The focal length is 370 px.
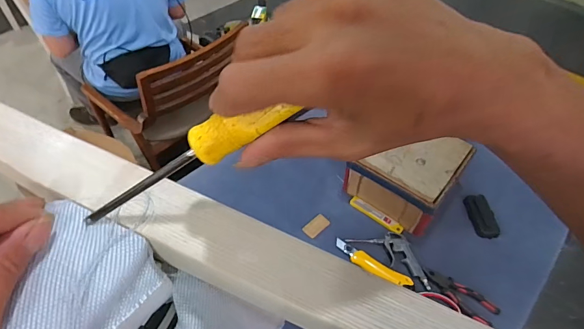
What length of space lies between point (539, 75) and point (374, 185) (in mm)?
662

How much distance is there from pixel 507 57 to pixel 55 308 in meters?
0.26

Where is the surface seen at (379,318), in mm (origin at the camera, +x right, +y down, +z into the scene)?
(50, 88, 207)

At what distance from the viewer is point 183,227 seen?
22.9 cm

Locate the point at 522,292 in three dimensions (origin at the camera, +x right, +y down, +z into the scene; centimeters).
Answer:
(48.6, 27.1, 76.9)

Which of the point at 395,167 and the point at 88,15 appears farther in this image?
the point at 88,15

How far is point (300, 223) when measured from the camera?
850mm

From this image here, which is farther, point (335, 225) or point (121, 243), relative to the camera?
point (335, 225)

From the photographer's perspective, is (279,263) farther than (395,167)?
No

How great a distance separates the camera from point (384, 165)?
2.645 ft

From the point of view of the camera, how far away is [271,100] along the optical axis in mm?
147

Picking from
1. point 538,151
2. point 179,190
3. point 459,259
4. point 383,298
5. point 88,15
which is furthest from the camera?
point 88,15

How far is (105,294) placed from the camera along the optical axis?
0.21 metres

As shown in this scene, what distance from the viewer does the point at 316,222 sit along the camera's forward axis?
0.85 m

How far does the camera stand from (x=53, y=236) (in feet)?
0.71

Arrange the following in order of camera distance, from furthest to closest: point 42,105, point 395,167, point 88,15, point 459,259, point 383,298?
point 42,105, point 88,15, point 459,259, point 395,167, point 383,298

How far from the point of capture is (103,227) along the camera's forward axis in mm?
224

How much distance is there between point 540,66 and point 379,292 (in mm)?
145

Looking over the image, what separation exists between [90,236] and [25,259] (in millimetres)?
34

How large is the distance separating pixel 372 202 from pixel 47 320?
29.07 inches

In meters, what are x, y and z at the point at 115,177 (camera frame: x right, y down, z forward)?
(-0.119, 0.009, 0.246)

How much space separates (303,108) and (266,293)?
4.29 inches

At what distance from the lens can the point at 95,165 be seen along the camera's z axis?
0.25 metres
